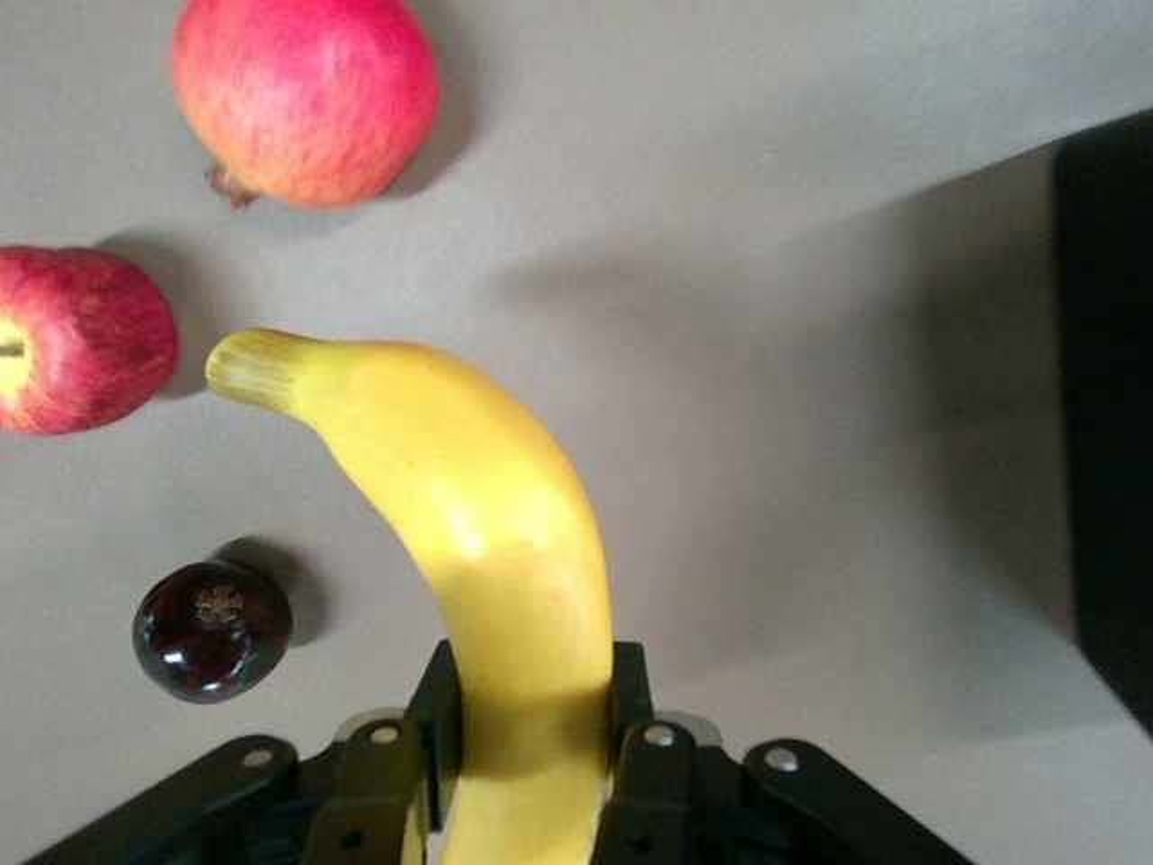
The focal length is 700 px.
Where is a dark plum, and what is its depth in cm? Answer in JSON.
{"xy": [215, 629], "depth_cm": 28.5}
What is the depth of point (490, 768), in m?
0.136
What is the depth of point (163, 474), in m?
0.320
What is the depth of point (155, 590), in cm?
29.2
